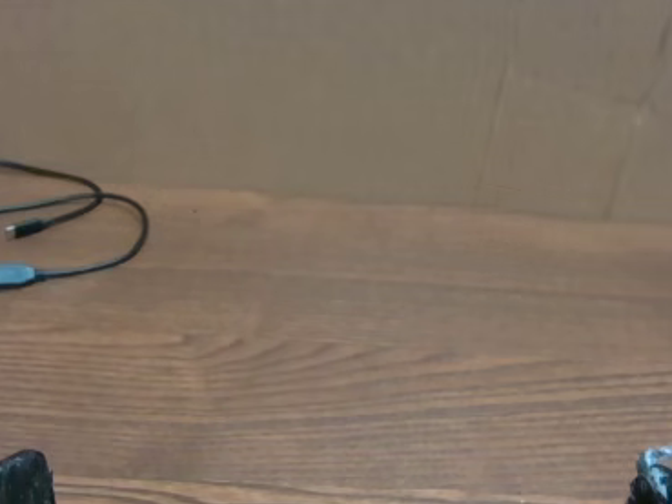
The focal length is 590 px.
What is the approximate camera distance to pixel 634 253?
0.561 metres

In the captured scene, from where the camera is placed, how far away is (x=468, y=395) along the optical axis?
0.365 m

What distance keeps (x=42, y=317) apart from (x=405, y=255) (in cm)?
28.9

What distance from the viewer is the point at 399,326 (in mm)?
424

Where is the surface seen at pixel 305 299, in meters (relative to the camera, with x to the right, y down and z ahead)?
(-0.023, 0.036, 0.446)

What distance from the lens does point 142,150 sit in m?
0.607

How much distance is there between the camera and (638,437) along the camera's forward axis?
34.1 cm

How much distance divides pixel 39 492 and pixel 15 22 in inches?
22.75

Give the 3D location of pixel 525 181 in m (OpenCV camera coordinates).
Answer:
(0.199, -0.074, 0.620)

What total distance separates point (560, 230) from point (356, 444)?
1.215 feet

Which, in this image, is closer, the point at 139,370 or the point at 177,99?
the point at 139,370

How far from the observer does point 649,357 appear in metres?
0.412

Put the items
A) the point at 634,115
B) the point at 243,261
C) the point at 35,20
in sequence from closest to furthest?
the point at 243,261, the point at 35,20, the point at 634,115

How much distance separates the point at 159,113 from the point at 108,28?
86mm

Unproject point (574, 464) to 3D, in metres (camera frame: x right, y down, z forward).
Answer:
(0.132, 0.118, 0.319)

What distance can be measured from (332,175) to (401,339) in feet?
0.837

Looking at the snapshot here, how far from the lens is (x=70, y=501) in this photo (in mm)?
277

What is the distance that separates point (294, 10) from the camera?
0.546 m

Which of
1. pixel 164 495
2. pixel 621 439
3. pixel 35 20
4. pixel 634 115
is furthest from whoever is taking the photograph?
pixel 634 115

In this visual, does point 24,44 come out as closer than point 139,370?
No

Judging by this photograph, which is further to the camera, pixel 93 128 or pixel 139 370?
pixel 93 128

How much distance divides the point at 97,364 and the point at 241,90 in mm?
316

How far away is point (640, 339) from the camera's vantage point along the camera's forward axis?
0.432 m
